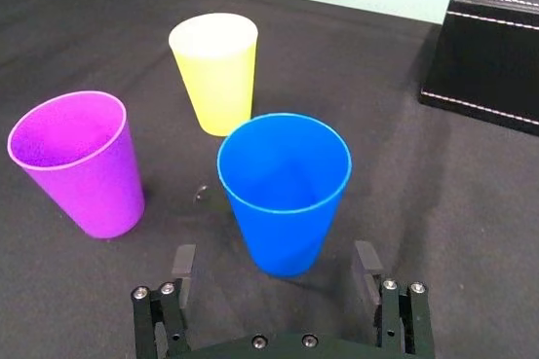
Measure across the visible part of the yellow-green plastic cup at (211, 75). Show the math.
Real span ≈ 5.3 cm
Edges: (186, 85), (254, 59)
Span in the image = sqrt((254 - 186)^2 + (85 - 59)^2) = 73 px
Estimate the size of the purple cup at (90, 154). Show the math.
Real span ≈ 9.2 cm
Edges: (40, 104), (144, 208)
Span in the image = sqrt((144 - 40)^2 + (208 - 104)^2) = 147 px
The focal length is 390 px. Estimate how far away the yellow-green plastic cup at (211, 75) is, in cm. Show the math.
Distance from the camera = focal length * real span / span in the image = 390 * 5.3 / 73 = 28.3 cm
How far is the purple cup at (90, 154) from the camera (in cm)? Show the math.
Distance from the camera = focal length * real span / span in the image = 390 * 9.2 / 147 = 24.4 cm
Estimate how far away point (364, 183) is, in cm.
27.4
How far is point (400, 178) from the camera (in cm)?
27.5
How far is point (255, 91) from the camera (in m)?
0.36
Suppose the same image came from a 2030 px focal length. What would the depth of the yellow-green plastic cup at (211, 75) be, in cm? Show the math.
Distance from the camera = focal length * real span / span in the image = 2030 * 5.3 / 73 = 147.4 cm
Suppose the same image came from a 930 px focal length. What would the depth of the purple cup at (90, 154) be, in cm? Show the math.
Distance from the camera = focal length * real span / span in the image = 930 * 9.2 / 147 = 58.2 cm
